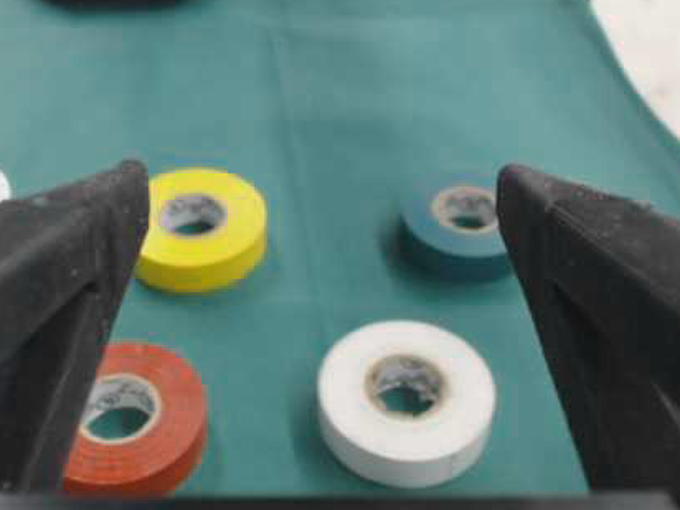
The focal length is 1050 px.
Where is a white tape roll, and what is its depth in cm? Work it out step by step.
Position in the image: (405, 387)
Endpoints: (319, 405), (494, 405)
Span in pixels = 494 - 319 = 175 px
Actual span ~ 7.5 cm
Distance = focal length * actual span / span in pixels = 1050 * 7.5 / 175 = 45.0 cm
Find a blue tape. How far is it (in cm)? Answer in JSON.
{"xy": [453, 238], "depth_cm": 53.8}
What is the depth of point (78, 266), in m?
0.136
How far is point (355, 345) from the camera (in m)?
0.477
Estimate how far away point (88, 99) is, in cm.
65.6
